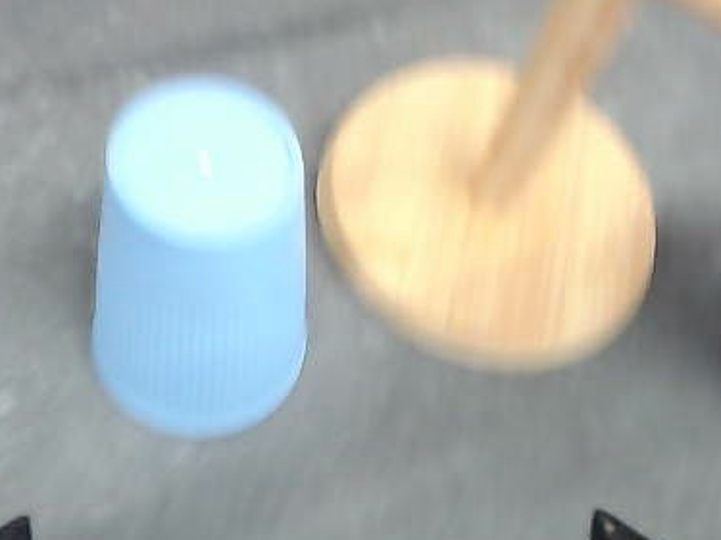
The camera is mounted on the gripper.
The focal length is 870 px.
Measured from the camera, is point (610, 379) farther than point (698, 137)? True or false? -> false
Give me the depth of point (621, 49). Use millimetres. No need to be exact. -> 480
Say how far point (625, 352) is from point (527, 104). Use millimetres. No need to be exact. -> 116
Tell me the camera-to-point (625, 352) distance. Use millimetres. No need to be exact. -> 379
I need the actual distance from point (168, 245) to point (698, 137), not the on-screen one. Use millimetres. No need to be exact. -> 308
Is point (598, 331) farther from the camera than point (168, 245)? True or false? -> true
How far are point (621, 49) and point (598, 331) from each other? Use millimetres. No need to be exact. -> 184
